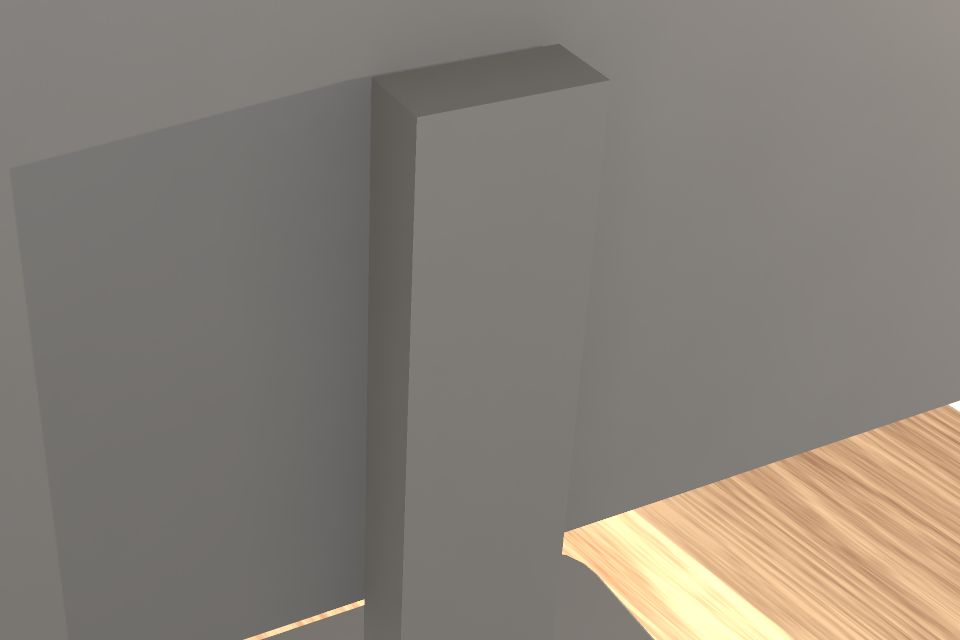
[request] How far does the camera sit from the spot at (370, 186) in inches? Just the number.
[reply] 16.2
[request] For this image, is the camera closer to the spot at (625, 521) or not, when compared with the spot at (213, 434)? Write 1 for yes and 0 for no.
[reply] 0
[request] From the camera's point of view, which is nearer: the spot at (748, 441) or the spot at (16, 202)?
[reply] spot at (16, 202)
